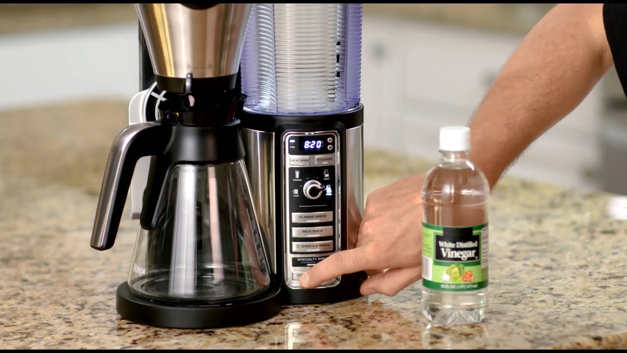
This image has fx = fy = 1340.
- Length of the straight line joining the coffee maker near <188, 177> and the clear plastic bottle near <454, 234>? (in cm) Roughly is fine. Spell it out.
- Twenty-seven centimetres.
- what length is the clear plastic bottle near <454, 234>
(in cm) Roughly is fine. Spell it out.
- Nineteen centimetres.
- For the control panel, is its width over 3 centimetres?
- Yes.
- The clear plastic bottle near <454, 234>: how wide? (in cm) Roughly is fine. Spell it out.
- Six centimetres.
- Work out how long the control panel is. (in cm) Roughly is fine. Spell it out.
- Sixteen centimetres.
- Would the glass carafe make it through a 7 centimetres-wide passage?
- No.
- How far from the glass carafe near <201, 239> is the black base of coffee maker near <196, 311>? (in cm) Roughly is fine. Spell it out.
- Seven centimetres.
- From the image, estimate how long the black base of coffee maker near <196, 311> really is. (in cm) Roughly is fine. Spell it out.
- Sixteen centimetres.
